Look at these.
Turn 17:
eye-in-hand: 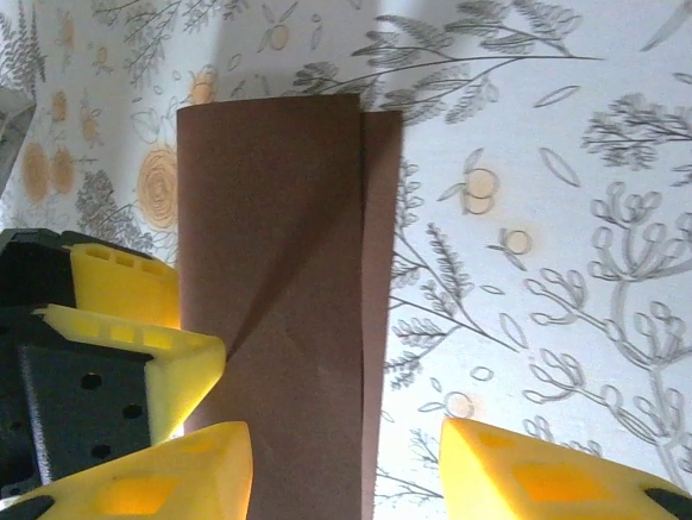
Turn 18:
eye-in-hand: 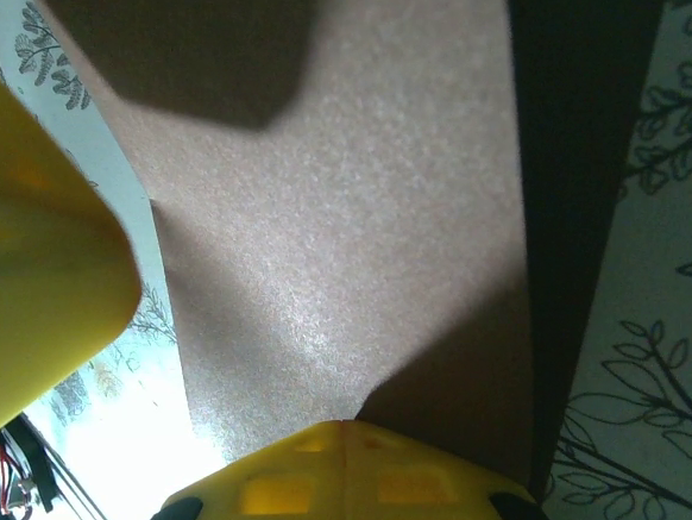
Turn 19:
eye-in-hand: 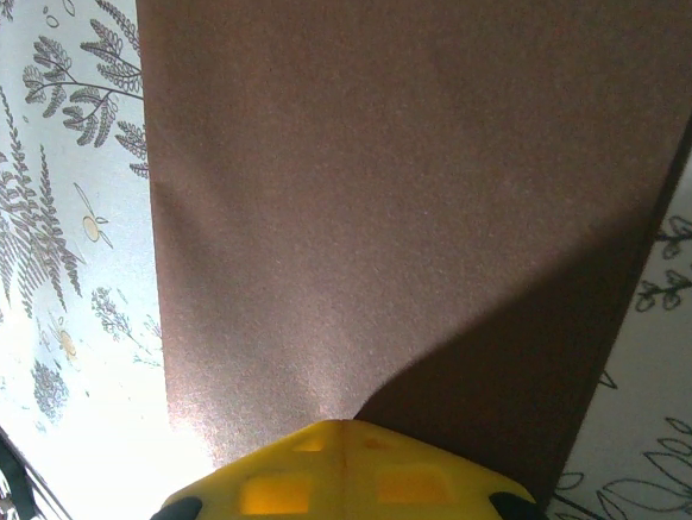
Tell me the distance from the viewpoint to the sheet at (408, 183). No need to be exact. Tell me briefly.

68 millimetres.

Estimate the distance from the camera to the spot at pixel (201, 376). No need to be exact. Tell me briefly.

About 121 millimetres from the camera.

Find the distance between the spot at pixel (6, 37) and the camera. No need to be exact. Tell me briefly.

About 131 millimetres.

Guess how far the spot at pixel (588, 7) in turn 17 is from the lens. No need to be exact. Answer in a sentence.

I'd estimate 119 millimetres.

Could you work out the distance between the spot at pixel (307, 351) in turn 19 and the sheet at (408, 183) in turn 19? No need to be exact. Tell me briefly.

About 42 millimetres apart.

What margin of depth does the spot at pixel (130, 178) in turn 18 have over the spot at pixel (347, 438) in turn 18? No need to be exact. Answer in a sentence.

The spot at pixel (130, 178) in turn 18 sits 38 millimetres further back.

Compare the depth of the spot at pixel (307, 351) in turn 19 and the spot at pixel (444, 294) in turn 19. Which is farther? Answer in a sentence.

The spot at pixel (307, 351) in turn 19 is more distant.

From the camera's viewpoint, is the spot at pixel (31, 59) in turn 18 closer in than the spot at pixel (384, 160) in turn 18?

no

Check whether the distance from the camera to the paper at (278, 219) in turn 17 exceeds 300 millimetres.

no

